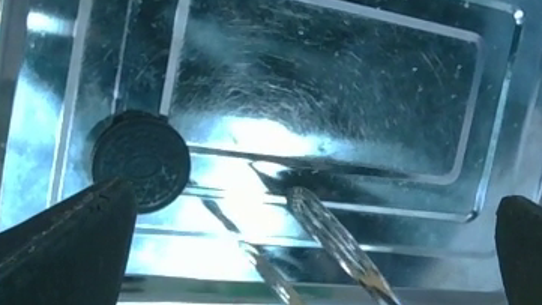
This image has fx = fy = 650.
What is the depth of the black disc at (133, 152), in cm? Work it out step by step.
Physical size ≈ 5.2 cm
Endpoints: (94, 127), (185, 187)
Size in pixels = √((185 − 94)² + (187 − 127)²) = 109 px
Distance from the camera = focal length × physical size / size in pixels = 650 × 5.2 / 109 = 31.0 cm
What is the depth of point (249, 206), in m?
0.341
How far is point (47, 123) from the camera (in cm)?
29.7
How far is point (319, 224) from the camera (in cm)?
35.5
